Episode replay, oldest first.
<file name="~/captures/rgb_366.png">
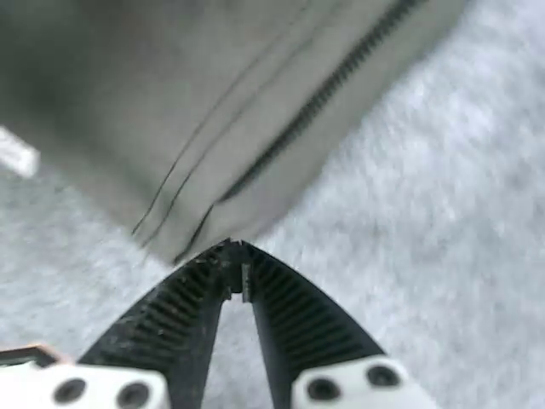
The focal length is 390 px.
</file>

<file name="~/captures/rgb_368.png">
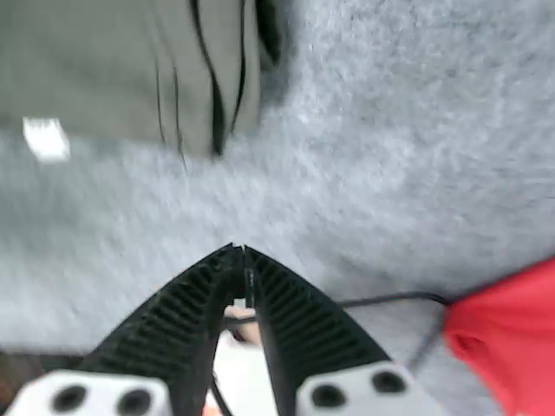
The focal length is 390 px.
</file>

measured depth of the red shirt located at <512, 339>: 209 millimetres.
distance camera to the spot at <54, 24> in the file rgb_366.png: 137 millimetres.
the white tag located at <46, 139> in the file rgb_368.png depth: 180 millimetres.
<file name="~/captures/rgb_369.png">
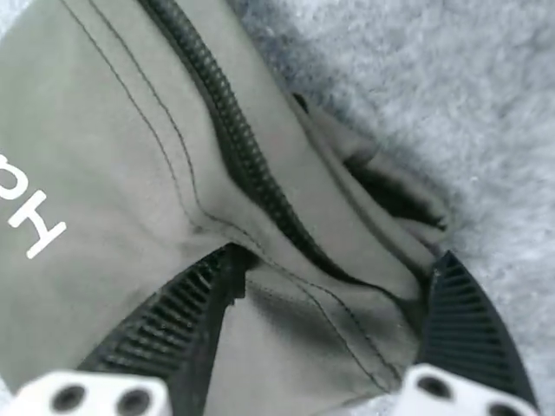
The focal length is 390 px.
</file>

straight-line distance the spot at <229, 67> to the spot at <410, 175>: 58 millimetres.
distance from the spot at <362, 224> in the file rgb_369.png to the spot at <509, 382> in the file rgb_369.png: 48 millimetres.
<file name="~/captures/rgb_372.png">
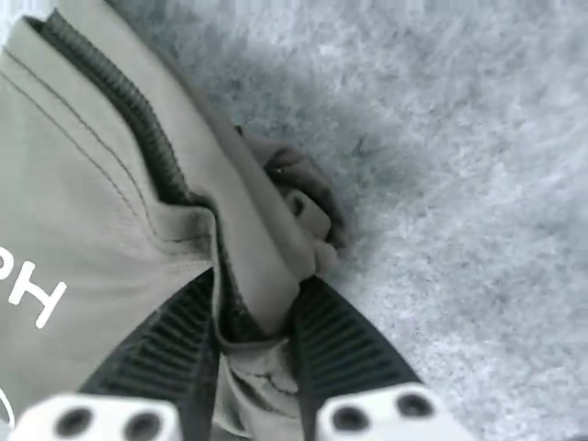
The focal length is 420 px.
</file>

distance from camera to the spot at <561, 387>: 140 millimetres.
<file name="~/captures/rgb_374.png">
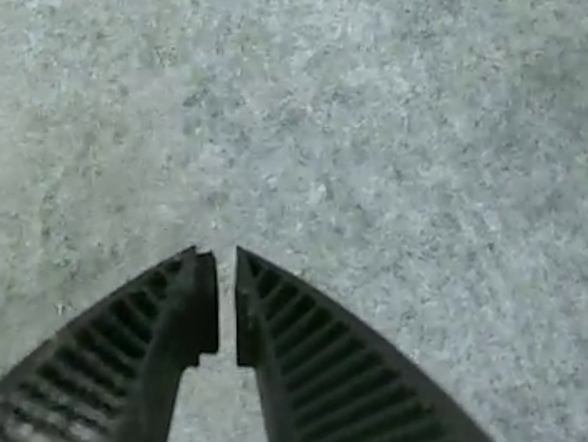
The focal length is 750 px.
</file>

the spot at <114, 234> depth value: 289 millimetres.
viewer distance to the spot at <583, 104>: 258 millimetres.
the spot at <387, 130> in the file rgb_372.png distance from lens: 126 millimetres.
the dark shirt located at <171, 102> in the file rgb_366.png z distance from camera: 148 millimetres.
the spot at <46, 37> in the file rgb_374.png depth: 301 millimetres.
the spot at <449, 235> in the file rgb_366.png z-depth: 170 millimetres.
